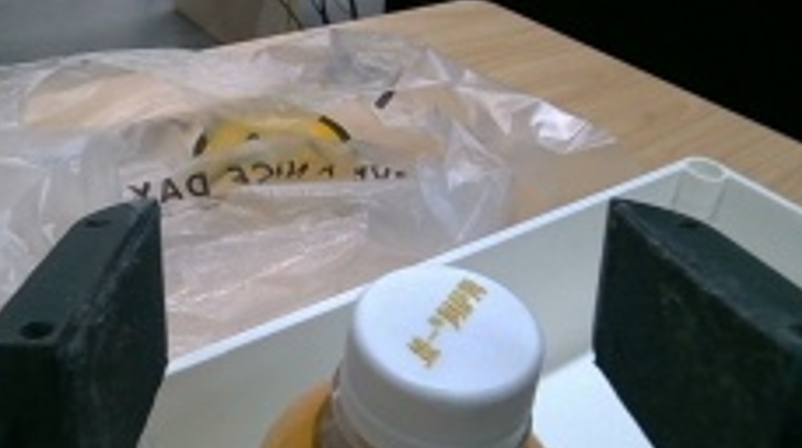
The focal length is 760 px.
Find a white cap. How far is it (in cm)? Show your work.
Pixel: (443, 358)
Edges: (349, 346), (533, 392)
Apparent size = sqrt((533 - 349)^2 + (392 - 346)^2) = 190 px
Real size: about 2.3 cm
Distance = focal length * real size / apparent size = 760 * 2.3 / 190 = 9.2 cm
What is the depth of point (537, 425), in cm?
30.8
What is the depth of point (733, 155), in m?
0.518
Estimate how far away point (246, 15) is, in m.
1.920
